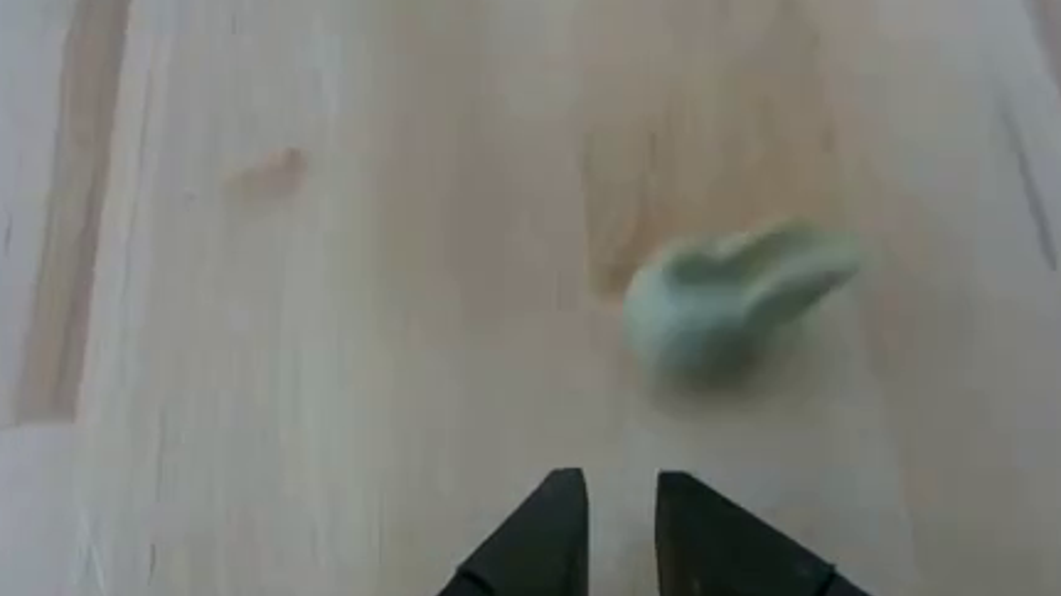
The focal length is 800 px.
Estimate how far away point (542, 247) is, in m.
0.138
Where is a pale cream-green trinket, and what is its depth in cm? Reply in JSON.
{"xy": [724, 304], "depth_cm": 12.6}
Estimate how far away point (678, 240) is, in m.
0.138
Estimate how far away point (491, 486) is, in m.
0.124
